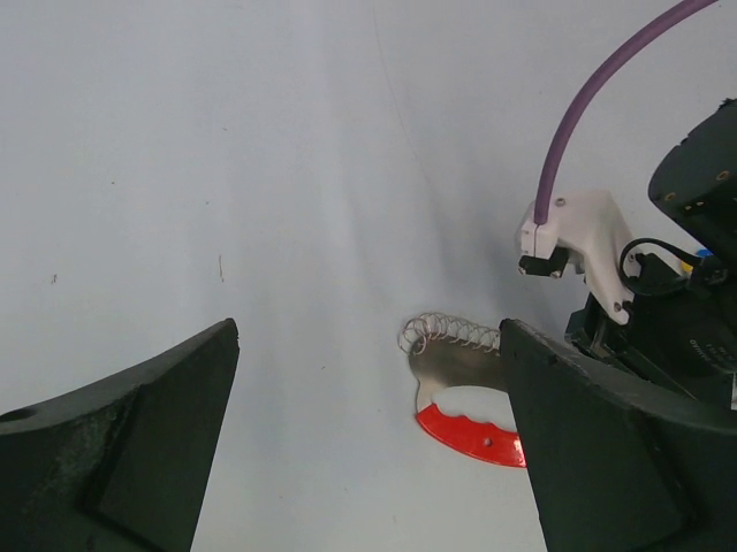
Operator: The point at (279, 100) is how far from the camera?
Robot: Roughly 44.5 cm.
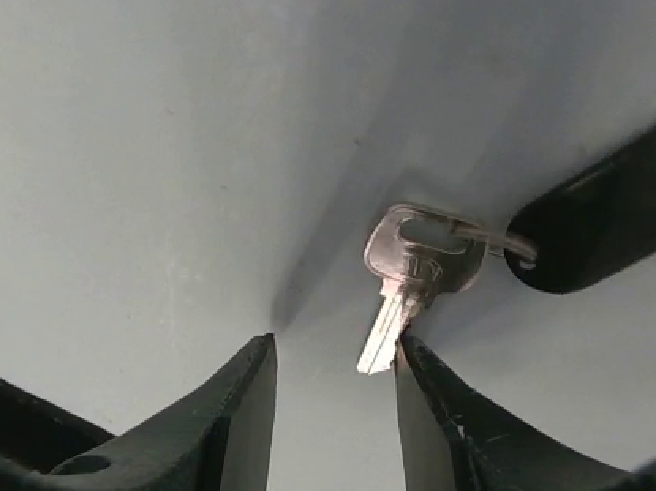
Operator: The black-headed key located at (422, 267) is how far from the camera?
Robot: Roughly 13.3 cm.
